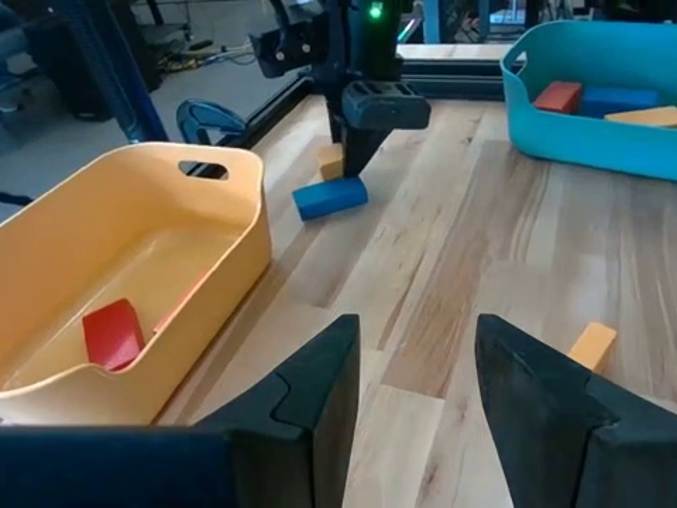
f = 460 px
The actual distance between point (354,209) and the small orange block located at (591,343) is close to 9 inches.
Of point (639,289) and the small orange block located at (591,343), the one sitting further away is point (639,289).
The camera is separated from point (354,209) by 15 inches.
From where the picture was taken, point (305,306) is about 12 inches away.
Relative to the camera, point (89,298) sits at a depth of 14 inches.
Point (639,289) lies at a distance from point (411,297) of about 6 inches.
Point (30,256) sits 13 inches from the camera.
